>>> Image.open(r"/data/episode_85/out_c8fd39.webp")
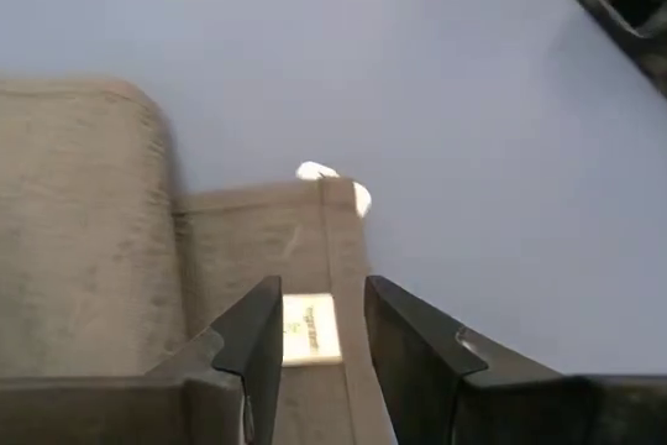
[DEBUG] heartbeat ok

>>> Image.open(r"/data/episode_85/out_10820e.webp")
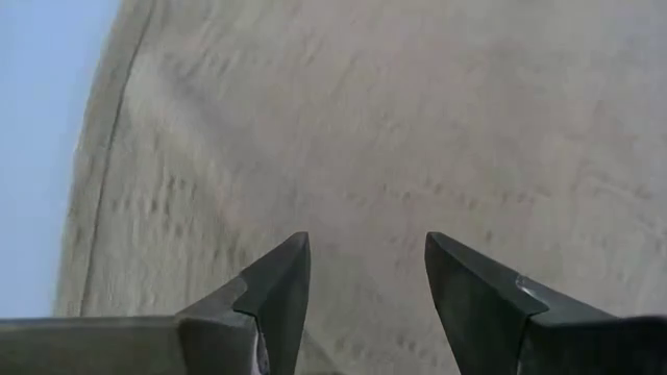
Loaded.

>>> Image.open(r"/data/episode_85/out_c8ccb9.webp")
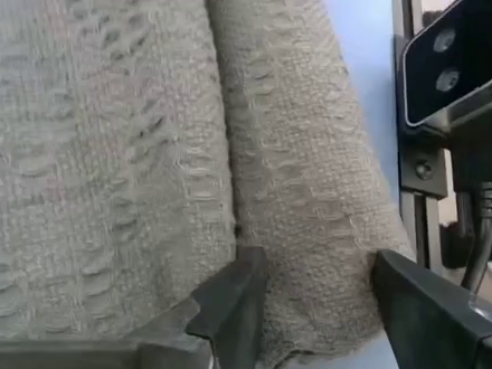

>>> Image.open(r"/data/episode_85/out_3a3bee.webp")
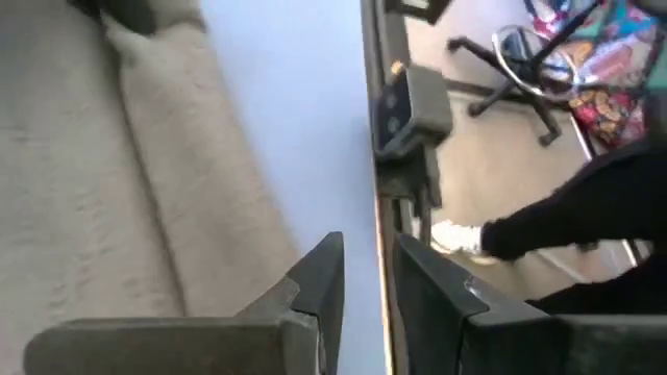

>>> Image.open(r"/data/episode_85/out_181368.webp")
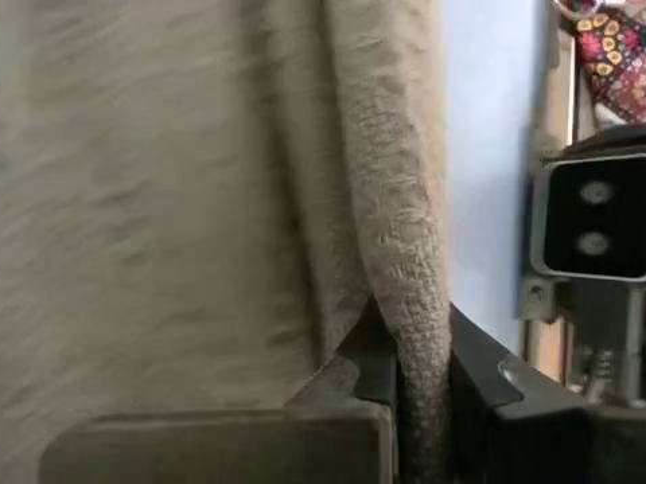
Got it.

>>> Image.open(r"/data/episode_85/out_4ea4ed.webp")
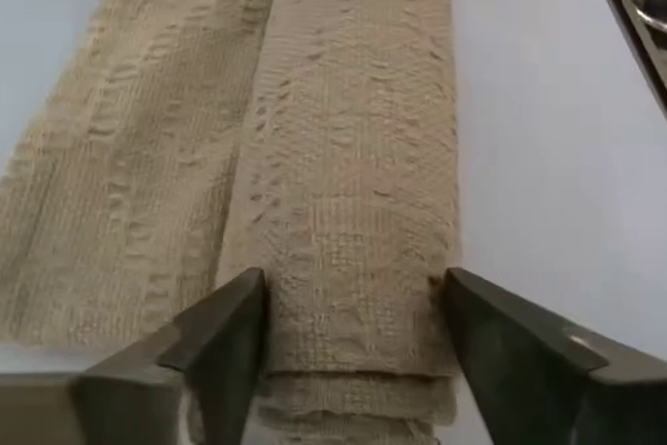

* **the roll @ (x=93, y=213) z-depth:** 13.2 cm
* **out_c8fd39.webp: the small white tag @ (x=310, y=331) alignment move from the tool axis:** left: 0.1 cm, down: 3.6 cm
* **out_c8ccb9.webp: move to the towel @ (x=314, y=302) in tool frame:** left: 0.2 cm, down: 0.6 cm, back: 0.9 cm
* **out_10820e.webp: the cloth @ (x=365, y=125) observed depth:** 16.0 cm
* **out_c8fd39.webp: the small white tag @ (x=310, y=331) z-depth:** 15.7 cm
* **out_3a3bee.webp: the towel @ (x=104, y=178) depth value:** 16.2 cm
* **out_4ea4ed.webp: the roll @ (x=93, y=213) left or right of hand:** left
